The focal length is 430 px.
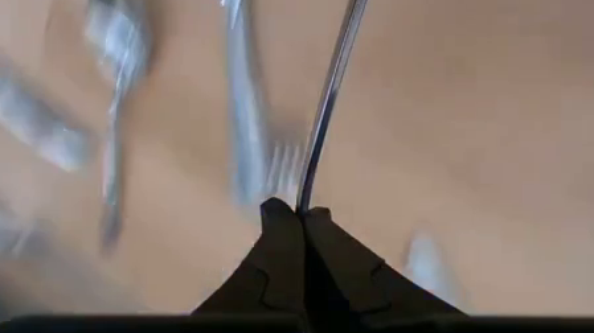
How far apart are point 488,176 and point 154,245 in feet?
0.63

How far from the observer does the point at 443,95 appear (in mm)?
175

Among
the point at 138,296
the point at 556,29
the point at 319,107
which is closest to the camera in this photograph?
the point at 556,29

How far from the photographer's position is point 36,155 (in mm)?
269

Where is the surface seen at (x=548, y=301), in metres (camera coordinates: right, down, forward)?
(0.109, 0.059, 0.195)

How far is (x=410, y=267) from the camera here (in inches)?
8.30

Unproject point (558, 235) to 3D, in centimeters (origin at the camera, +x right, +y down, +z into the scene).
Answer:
(10.6, 2.8, 18.2)

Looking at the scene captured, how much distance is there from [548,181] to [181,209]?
0.18 m

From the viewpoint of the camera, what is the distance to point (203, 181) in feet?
0.76

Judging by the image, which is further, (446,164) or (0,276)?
(0,276)

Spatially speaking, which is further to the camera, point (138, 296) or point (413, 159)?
point (138, 296)

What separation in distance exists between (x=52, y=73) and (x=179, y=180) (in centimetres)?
9.8

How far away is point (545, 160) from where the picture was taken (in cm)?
17.2

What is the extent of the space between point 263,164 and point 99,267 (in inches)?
6.31

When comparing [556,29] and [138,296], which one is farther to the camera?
[138,296]

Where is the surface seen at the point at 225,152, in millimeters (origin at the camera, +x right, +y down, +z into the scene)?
(-37, -7, 219)

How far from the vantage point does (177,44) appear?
20.4 centimetres

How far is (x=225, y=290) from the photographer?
0.07m

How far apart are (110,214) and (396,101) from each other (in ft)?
0.62

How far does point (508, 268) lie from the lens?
0.20 metres

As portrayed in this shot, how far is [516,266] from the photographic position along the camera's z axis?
19.3cm

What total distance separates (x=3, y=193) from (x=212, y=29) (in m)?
0.22

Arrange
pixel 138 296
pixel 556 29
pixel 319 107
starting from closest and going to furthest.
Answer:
pixel 556 29 → pixel 319 107 → pixel 138 296
